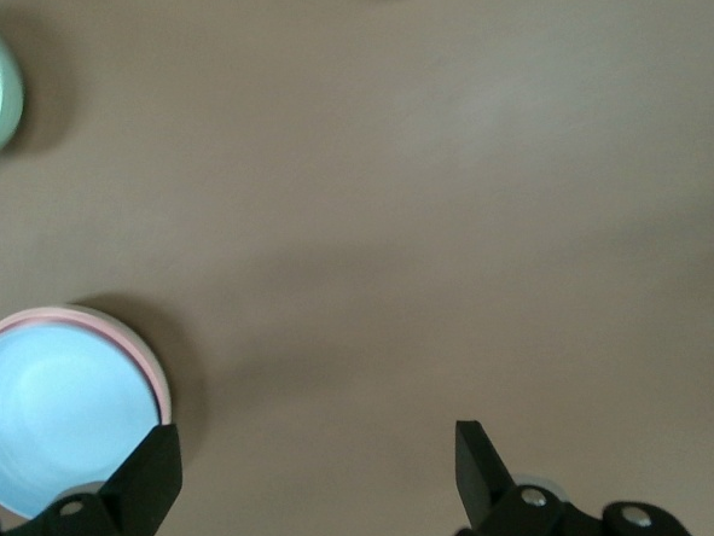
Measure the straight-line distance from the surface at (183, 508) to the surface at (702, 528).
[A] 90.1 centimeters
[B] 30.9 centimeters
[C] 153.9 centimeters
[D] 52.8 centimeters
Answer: [D] 52.8 centimeters
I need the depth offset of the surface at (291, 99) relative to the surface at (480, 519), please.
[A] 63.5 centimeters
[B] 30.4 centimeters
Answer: [B] 30.4 centimeters
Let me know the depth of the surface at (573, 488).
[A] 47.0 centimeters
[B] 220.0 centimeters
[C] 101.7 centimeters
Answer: [A] 47.0 centimeters
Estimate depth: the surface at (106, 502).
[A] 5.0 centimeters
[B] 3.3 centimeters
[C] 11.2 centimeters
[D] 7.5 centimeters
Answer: [C] 11.2 centimeters
